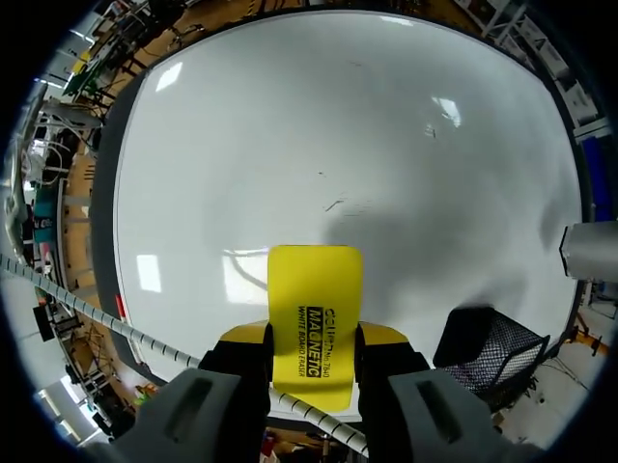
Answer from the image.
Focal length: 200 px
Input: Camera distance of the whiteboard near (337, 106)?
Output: Maybe 168 mm.
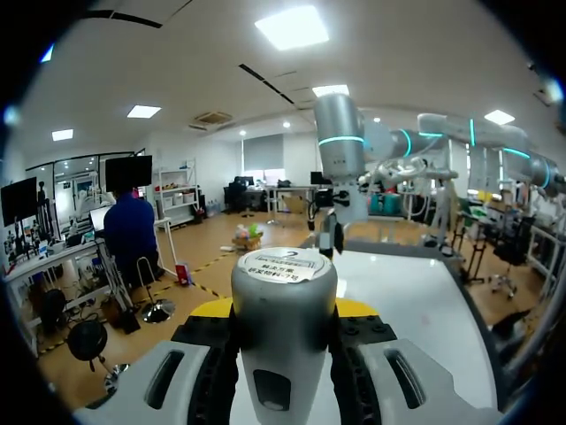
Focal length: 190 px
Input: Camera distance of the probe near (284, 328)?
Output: Maybe 67 mm.
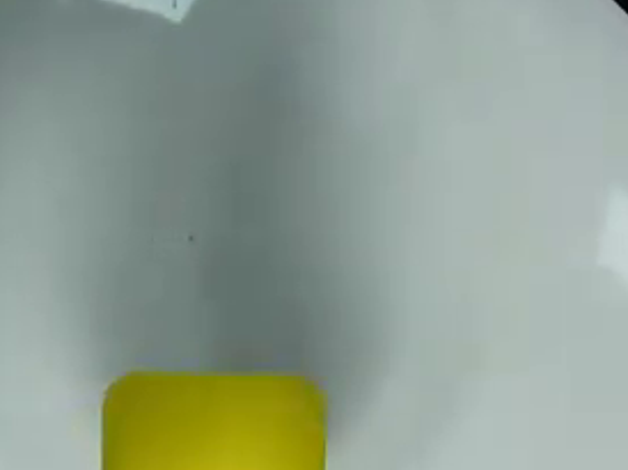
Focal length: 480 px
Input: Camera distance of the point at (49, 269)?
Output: Maybe 162 mm.
